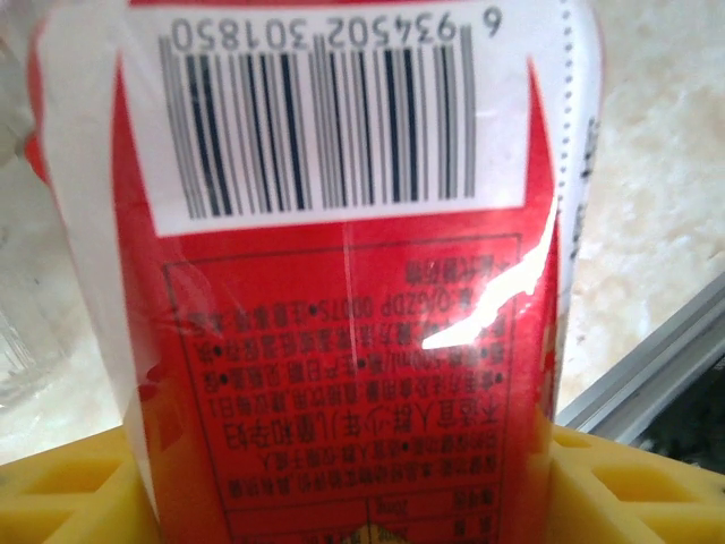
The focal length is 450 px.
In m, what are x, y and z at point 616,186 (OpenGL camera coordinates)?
(0.178, 0.061, -0.300)

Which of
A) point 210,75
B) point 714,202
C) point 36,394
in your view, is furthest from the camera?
point 714,202

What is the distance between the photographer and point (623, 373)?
30.3cm

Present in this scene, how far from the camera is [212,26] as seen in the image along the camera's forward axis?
4.5 cm

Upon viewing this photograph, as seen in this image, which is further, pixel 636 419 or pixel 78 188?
pixel 636 419

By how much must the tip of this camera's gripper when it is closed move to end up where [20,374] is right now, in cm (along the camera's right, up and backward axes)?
(-14.2, -0.7, -9.2)

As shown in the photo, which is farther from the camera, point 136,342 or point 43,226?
point 43,226

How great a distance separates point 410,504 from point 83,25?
0.224 ft

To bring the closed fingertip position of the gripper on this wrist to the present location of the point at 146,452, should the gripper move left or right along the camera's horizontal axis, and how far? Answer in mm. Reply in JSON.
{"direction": "left", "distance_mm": 27}

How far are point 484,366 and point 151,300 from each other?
42mm

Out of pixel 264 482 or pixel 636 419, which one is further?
pixel 636 419

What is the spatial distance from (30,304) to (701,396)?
0.42m

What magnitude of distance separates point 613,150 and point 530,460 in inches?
11.86

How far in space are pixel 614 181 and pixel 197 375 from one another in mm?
322

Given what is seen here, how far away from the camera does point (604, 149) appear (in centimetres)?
29.6

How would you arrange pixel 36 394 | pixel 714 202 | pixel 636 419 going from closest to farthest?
pixel 36 394 → pixel 636 419 → pixel 714 202

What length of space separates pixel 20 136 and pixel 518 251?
0.704ft

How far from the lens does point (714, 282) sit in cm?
33.6

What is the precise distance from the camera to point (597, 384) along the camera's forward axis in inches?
11.62

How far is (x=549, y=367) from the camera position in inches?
2.34

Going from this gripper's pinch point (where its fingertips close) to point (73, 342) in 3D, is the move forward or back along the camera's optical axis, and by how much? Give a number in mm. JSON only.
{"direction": "forward", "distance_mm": 99}

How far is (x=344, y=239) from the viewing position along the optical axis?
0.169ft

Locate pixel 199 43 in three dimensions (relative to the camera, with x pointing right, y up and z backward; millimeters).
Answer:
(-16, 24, -46)

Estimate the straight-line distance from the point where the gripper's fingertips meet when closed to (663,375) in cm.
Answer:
31.7

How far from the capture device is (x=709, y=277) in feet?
1.09

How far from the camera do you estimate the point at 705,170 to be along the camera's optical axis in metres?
0.33

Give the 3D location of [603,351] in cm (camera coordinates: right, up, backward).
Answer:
(16.7, -5.1, -29.7)
